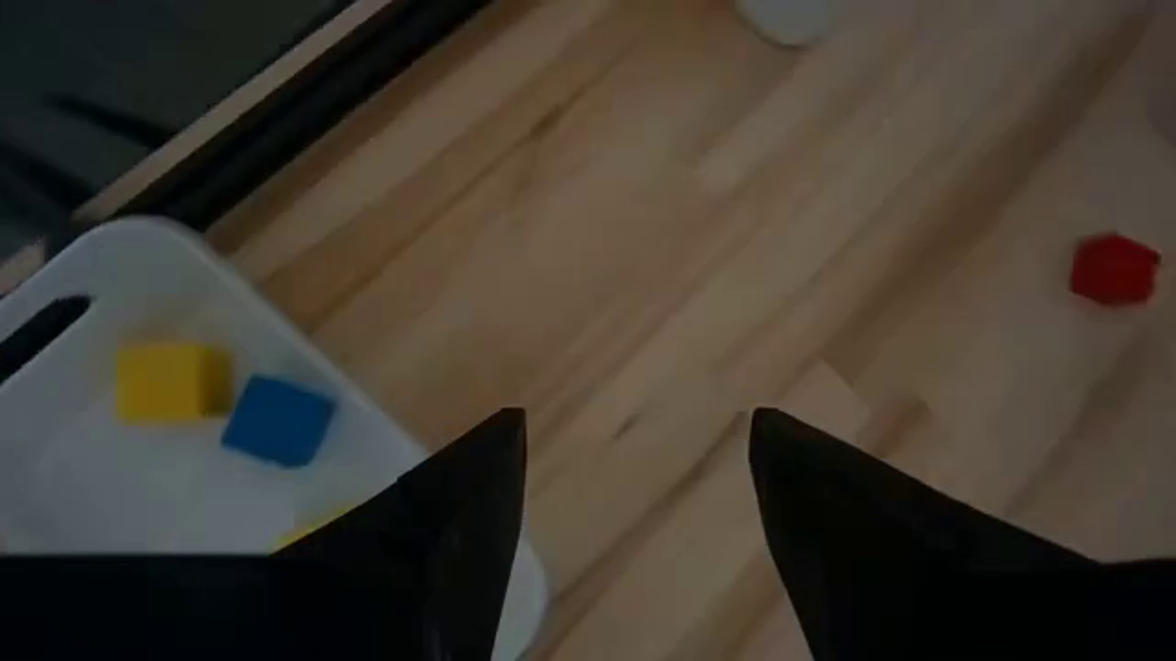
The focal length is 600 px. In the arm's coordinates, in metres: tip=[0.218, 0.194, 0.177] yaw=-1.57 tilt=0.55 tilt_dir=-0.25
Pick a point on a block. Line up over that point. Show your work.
Block: at (280, 421)
Spot straight below the gripper: (557, 442)
Offset right in the picture ≈ -0.119 m
Offset up in the picture ≈ 0.009 m
Picture right, in the arm's axes = (cos(yaw), sin(yaw)) = (cos(-1.57), sin(-1.57)) = (0.001, -1.000)
Picture up, in the arm's axes = (-sin(yaw), cos(yaw)) = (1.000, 0.001)
Move = offset right × picture right + offset up × picture up = -0.119 × (0.001, -1.000) + 0.009 × (1.000, 0.001) = (0.009, 0.119) m
Goal = tip + move = (0.218, 0.194) + (0.009, 0.119) = (0.227, 0.313) m
Length of the move = √(0.009² + 0.119²) = 0.119 m
Already lined up (within 0.02 m)? 0.119 ≥ 0.02, so no
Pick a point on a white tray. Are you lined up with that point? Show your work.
White tray: at (113, 487)
Spot straight below the gripper: (557, 442)
Offset right in the picture ≈ -0.193 m
Offset up in the picture ≈ -0.019 m
Picture right, in the arm's axes = (cos(yaw), sin(yaw)) = (cos(-1.57), sin(-1.57)) = (0.001, -1.000)
Picture up, in the arm's axes = (-sin(yaw), cos(yaw)) = (1.000, 0.001)
Move = offset right × picture right + offset up × picture up = -0.193 × (0.001, -1.000) + (-0.019) × (1.000, 0.001) = (-0.019, 0.193) m
Goal = tip + move = (0.218, 0.194) + (-0.019, 0.193) = (0.199, 0.387) m
Length of the move = √((-0.019)² + 0.193²) = 0.194 m
Lined up (within 0.02 m)? 0.194 ≥ 0.02, so no
